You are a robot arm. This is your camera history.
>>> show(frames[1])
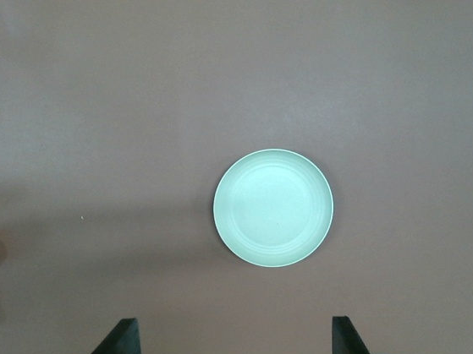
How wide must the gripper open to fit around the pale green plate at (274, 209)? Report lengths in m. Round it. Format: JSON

{"value_m": 0.23}

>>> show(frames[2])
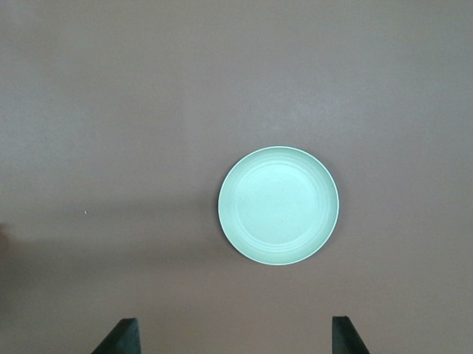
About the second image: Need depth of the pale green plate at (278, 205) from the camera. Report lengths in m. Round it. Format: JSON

{"value_m": 0.62}

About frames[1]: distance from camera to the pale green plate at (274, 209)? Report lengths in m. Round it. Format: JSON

{"value_m": 0.63}

